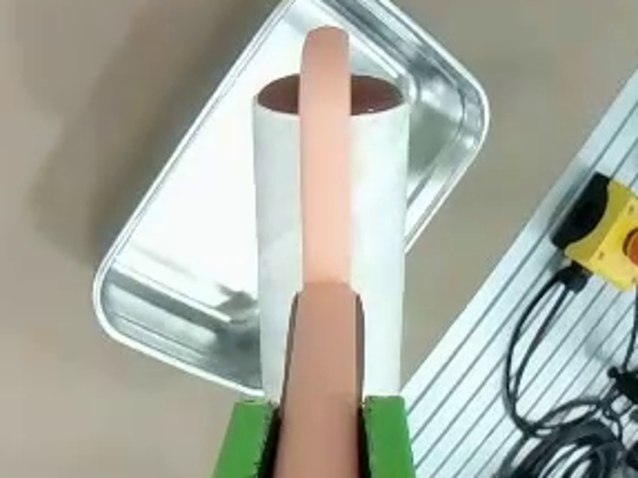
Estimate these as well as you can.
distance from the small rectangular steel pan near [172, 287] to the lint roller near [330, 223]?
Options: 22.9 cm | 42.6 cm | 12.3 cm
22.9 cm
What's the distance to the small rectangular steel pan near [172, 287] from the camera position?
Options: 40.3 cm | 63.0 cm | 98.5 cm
40.3 cm
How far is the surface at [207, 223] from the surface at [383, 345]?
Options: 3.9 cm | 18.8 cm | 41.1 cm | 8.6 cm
18.8 cm
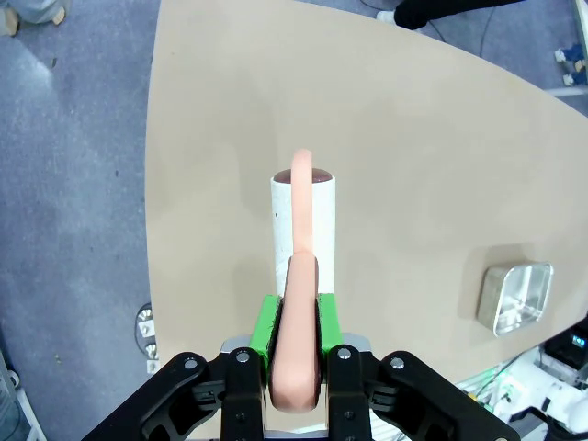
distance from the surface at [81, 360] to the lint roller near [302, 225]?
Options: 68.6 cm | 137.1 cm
137.1 cm
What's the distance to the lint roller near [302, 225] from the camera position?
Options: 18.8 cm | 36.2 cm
18.8 cm
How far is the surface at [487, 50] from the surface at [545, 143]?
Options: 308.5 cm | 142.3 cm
142.3 cm
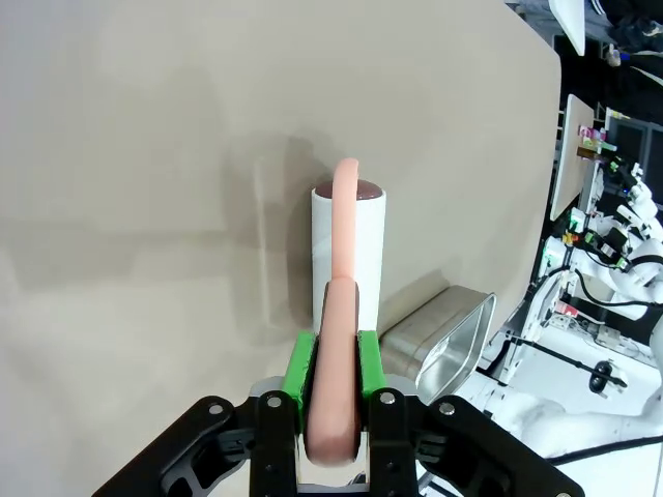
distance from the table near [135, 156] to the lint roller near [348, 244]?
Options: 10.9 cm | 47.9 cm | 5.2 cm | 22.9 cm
10.9 cm
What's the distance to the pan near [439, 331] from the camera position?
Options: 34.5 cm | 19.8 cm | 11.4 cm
34.5 cm
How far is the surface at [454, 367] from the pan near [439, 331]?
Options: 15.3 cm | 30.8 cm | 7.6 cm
15.3 cm
